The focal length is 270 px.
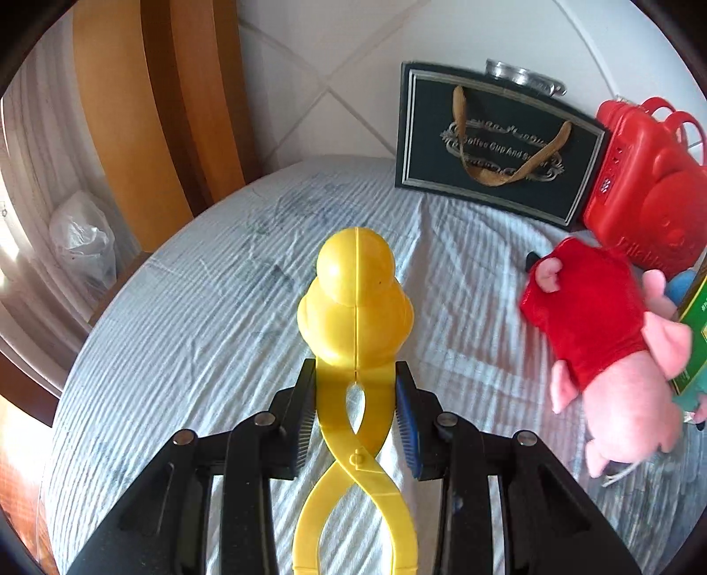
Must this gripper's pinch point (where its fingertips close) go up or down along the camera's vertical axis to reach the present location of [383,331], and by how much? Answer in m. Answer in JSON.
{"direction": "up", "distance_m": 0.023}

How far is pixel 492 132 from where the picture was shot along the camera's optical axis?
23.9 cm

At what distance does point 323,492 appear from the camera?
85 millimetres

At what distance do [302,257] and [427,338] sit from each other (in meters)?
0.132

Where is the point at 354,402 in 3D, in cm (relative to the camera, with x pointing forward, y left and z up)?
(16.2, -0.1, -6.4)

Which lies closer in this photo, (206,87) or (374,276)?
(374,276)

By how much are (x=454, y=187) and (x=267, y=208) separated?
236 mm

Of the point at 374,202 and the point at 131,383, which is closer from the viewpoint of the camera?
the point at 131,383

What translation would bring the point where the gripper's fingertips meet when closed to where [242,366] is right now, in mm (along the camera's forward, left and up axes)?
(47, 78, -12)

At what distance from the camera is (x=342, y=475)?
0.088 m

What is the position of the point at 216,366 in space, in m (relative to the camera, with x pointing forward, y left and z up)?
(0.177, 0.099, -0.049)

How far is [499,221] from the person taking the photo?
0.288 meters

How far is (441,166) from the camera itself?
0.295 metres

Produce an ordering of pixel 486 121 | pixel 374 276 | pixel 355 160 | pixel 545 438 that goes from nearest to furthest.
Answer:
pixel 374 276
pixel 545 438
pixel 486 121
pixel 355 160

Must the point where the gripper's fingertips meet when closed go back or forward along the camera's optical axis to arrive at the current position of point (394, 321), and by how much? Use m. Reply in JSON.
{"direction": "back", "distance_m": 0.030}

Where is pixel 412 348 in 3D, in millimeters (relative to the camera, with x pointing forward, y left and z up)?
(186, -42, -35)

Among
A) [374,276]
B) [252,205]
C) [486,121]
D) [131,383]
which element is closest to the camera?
[374,276]

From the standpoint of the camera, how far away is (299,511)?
0.118 metres

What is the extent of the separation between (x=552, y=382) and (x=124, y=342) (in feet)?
1.201

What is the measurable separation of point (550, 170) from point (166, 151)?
0.562 metres

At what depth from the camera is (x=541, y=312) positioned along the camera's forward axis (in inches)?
6.80

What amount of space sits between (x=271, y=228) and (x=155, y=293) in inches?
5.65

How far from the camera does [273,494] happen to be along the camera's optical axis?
0.124 metres

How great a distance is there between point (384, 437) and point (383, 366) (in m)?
0.029

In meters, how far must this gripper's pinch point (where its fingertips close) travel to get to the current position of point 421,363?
0.068

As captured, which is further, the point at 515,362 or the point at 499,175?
the point at 499,175

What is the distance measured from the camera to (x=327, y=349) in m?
0.101
